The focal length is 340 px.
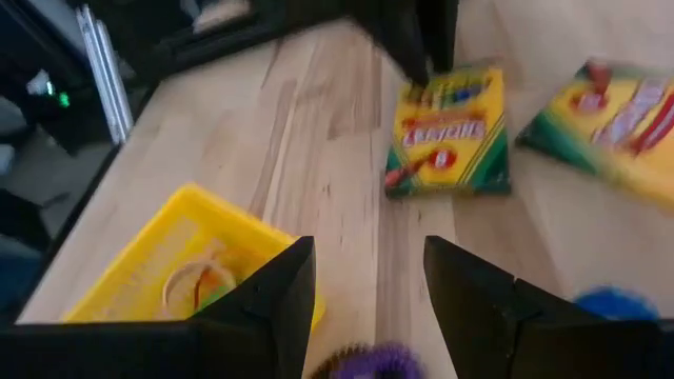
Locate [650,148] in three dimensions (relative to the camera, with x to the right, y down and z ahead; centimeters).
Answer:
(14.7, -2.0, 16.2)

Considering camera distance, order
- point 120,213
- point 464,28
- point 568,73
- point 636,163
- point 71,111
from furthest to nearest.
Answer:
point 71,111 > point 120,213 > point 464,28 > point 568,73 > point 636,163

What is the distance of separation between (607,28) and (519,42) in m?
0.053

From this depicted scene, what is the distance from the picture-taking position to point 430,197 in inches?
8.16

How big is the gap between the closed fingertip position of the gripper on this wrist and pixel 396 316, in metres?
0.082

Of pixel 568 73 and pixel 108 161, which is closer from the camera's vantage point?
pixel 568 73

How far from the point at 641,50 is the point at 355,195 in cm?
20.1

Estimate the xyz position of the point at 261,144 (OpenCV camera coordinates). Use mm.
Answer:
(-71, -40, 300)

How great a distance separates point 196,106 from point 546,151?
349mm

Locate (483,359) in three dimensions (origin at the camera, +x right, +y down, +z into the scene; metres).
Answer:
(0.030, 0.036, 0.071)

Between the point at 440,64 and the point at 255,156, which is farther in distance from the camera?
the point at 255,156

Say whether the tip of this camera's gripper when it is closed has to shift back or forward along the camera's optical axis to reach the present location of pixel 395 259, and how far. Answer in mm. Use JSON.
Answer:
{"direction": "forward", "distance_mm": 83}

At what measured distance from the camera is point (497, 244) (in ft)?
0.579

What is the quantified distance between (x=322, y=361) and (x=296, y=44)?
328mm

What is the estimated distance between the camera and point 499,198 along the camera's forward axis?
0.190 meters

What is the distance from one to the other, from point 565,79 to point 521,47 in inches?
1.84

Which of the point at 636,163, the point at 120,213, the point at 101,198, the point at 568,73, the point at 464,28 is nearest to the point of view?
the point at 636,163

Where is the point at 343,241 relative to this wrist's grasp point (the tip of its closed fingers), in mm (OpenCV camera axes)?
(-10, 14, 103)

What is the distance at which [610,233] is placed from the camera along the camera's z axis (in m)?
0.160

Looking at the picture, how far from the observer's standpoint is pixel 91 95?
0.505 meters

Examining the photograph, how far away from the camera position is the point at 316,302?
18.5 centimetres

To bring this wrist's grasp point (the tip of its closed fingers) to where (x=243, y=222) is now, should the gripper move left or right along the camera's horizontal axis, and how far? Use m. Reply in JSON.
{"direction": "left", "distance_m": 0.061}

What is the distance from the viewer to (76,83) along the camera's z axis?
1.748 feet

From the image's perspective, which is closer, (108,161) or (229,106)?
(229,106)

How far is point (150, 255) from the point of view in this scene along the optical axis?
19.9 cm

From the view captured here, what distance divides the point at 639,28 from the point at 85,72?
0.698m

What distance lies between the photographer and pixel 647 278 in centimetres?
14.5
